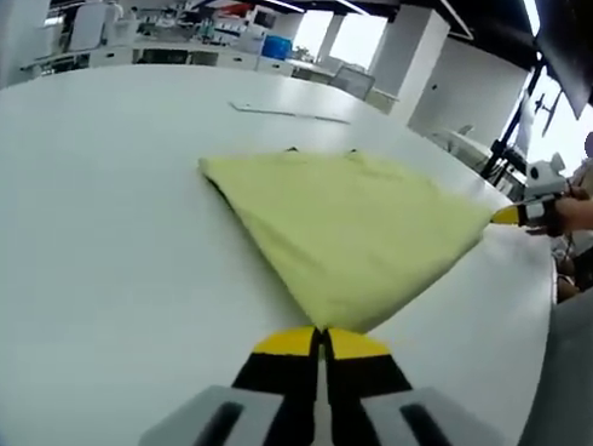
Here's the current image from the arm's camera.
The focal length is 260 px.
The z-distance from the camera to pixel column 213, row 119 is 0.359 m.
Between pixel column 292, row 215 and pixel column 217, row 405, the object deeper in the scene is pixel column 292, row 215.
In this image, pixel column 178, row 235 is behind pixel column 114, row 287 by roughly 0.047 m.
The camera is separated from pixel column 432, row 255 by 0.223 m.
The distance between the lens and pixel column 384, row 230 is 0.232 m.
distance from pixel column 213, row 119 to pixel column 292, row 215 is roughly 0.251 m
